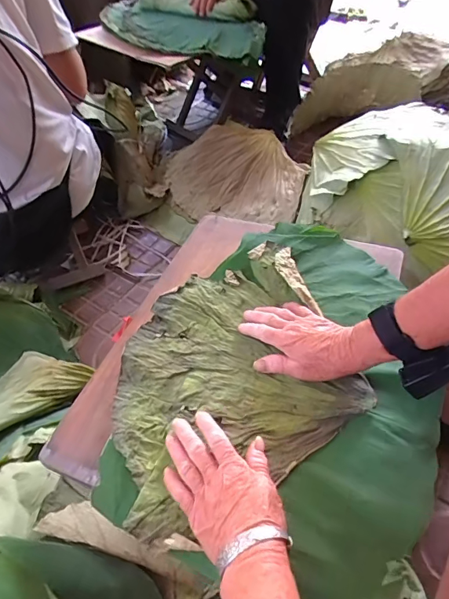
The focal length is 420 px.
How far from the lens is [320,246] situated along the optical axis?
638mm

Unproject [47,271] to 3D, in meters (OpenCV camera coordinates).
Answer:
(-0.439, -0.070, 1.047)

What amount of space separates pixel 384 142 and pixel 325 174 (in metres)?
0.137

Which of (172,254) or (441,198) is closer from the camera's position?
(441,198)

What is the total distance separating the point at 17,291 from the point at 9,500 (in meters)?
0.433

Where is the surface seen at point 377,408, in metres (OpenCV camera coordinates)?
(0.170, 0.121, 0.469)

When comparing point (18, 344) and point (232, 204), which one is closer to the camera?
point (18, 344)

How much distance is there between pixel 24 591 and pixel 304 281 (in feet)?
1.564

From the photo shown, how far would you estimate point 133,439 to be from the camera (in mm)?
449

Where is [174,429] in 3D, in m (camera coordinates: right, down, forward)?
(-0.053, 0.137, 0.444)

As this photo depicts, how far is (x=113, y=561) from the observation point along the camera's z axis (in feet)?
1.654

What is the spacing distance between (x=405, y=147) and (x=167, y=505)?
83.1 centimetres

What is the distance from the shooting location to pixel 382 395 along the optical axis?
18.83 inches

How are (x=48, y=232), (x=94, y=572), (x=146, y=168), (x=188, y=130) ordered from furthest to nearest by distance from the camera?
1. (x=188, y=130)
2. (x=146, y=168)
3. (x=48, y=232)
4. (x=94, y=572)

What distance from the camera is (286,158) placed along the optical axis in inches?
43.54

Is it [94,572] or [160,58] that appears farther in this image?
[160,58]

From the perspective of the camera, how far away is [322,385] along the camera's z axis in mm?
483

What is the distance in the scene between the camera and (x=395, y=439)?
1.466ft

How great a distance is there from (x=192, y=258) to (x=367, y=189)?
0.438 m

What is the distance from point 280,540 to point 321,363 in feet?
0.600

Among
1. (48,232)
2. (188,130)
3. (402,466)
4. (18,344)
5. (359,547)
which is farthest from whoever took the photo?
(188,130)

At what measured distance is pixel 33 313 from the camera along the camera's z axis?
828mm

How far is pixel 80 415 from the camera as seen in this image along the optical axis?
19.06 inches
